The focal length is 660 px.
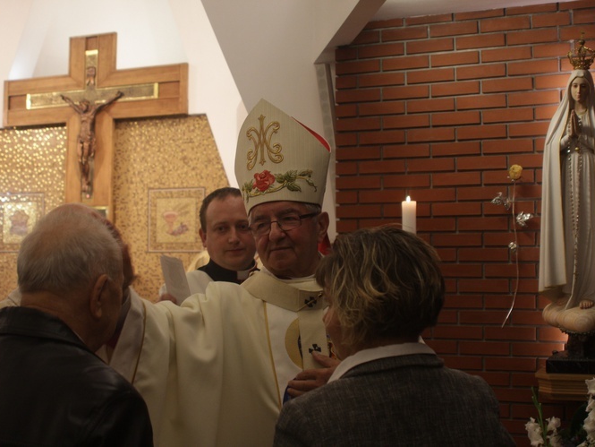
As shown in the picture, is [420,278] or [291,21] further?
[291,21]

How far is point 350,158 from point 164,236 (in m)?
3.98

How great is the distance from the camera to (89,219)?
135 centimetres

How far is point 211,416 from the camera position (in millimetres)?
1865

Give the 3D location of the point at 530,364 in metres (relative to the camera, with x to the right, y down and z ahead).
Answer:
(1.44, 0.87, 4.10)

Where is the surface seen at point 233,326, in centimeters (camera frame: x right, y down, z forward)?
(-19, 31, 200)

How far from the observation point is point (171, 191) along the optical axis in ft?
25.8

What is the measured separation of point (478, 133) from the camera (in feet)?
13.9

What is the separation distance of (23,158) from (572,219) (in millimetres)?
6924

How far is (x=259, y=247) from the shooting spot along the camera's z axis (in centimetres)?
204

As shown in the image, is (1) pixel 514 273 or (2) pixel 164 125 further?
(2) pixel 164 125

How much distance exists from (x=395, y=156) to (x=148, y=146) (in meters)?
4.41

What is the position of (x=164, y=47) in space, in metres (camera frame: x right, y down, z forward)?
(-1.68, -2.21, 8.31)

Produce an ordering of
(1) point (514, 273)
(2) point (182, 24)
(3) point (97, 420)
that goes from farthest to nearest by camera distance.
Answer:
(2) point (182, 24) → (1) point (514, 273) → (3) point (97, 420)

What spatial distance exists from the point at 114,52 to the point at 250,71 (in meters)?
4.18

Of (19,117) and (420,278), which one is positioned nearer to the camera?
(420,278)

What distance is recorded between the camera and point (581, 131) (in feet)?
12.5

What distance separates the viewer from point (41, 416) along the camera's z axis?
1076mm

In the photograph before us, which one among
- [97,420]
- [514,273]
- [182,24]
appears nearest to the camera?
[97,420]

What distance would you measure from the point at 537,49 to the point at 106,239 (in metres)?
3.59

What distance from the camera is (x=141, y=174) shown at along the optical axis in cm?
802

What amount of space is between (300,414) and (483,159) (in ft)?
11.3

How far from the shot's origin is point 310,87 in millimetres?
4622
